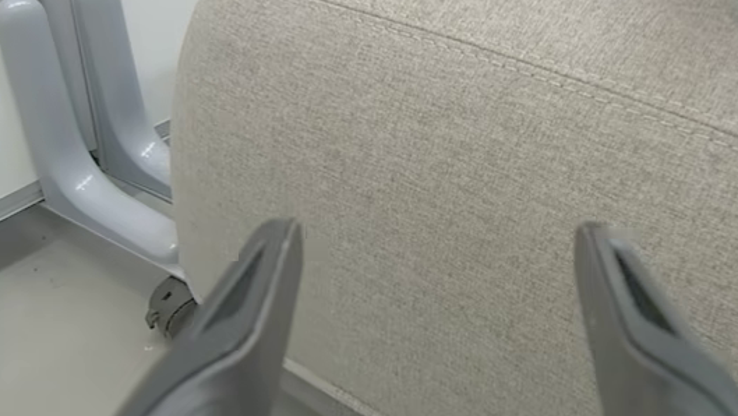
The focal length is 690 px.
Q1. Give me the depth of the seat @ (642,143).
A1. 244 mm

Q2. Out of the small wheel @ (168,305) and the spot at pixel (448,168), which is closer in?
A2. the spot at pixel (448,168)

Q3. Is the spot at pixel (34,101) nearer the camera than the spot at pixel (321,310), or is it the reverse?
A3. the spot at pixel (321,310)

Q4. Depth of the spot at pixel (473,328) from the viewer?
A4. 297 mm

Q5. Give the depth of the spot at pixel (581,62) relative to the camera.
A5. 263 mm

